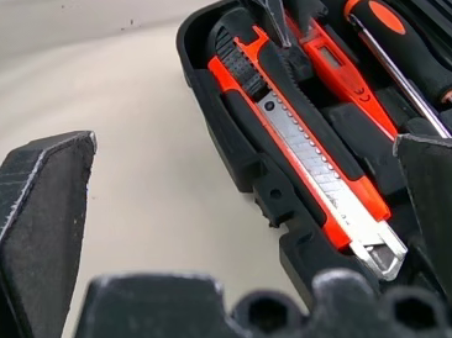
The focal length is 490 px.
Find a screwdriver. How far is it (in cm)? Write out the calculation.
Pixel: (399, 37)
Opposite edges: (395, 63), (420, 37)
Span in pixels = √((420 - 395)² + (63 - 37)²) = 36 px
Actual span ≈ 2.0 cm
Depth = focal length · actual span / span in pixels = 490 · 2.0 / 36 = 27.2 cm
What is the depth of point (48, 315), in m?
0.071
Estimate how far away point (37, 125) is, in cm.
26.7
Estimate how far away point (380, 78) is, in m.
0.264
